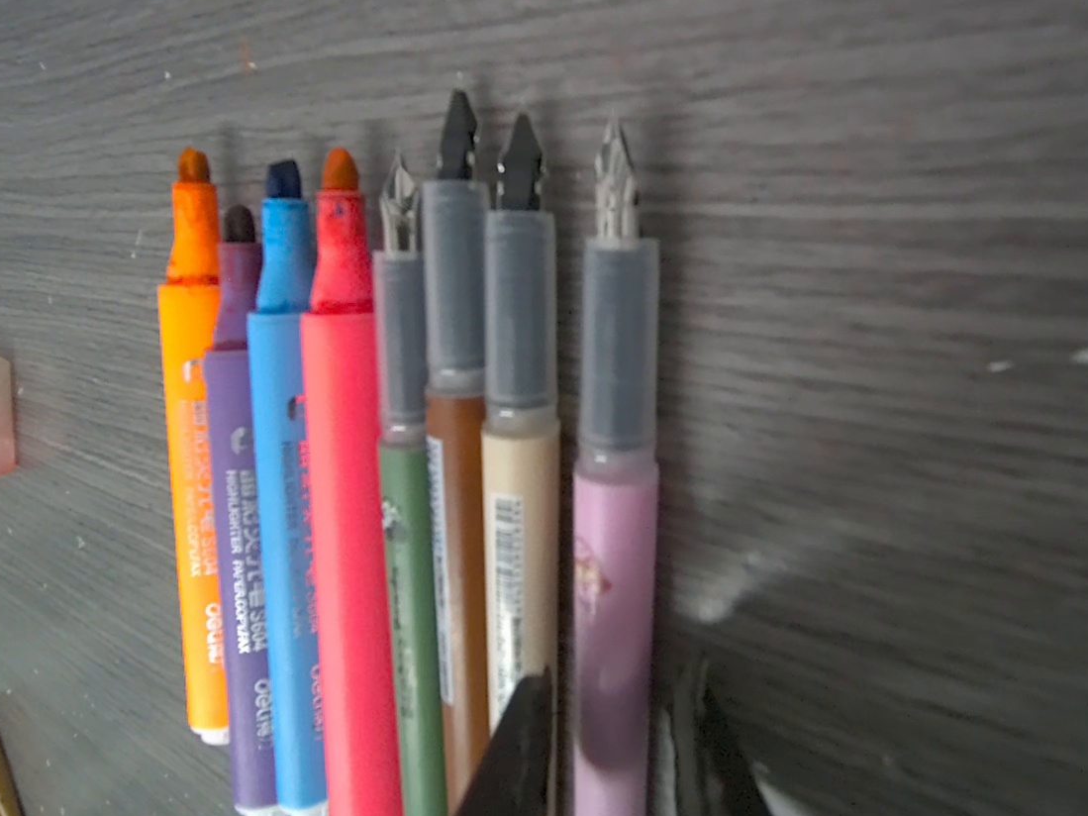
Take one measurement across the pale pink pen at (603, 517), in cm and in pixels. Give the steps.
Actual span: about 1.1 cm
Opposite edges: (574, 516), (656, 519)
Span in pixels = sqrt((656 - 574)^2 + (519 - 516)^2) = 82 px
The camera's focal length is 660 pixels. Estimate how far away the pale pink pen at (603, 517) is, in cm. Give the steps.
Depth = focal length * actual span / span in pixels = 660 * 1.1 / 82 = 8.9 cm
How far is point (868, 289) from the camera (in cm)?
8.0
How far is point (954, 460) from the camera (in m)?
0.077
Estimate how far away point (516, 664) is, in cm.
10.2
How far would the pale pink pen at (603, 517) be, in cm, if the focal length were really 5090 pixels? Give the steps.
Depth = focal length * actual span / span in pixels = 5090 * 1.1 / 82 = 68.3 cm
